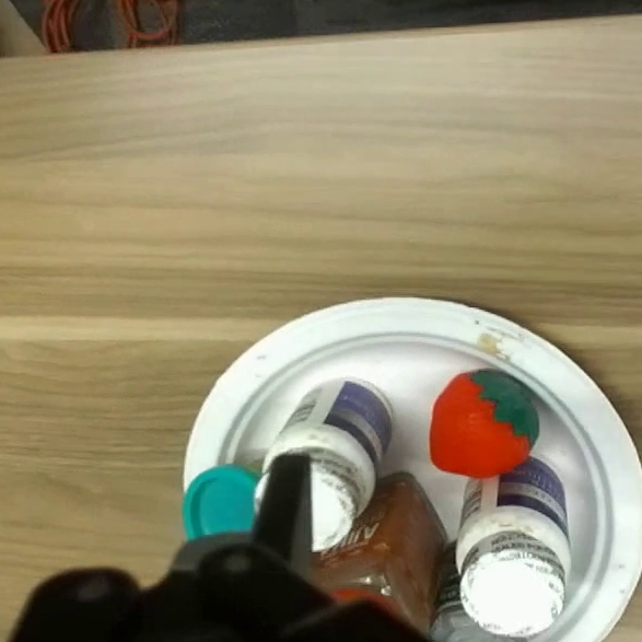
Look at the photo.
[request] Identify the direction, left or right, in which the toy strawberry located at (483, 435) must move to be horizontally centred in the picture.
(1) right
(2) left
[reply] 2
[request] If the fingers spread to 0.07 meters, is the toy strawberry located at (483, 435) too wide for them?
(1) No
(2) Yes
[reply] 1
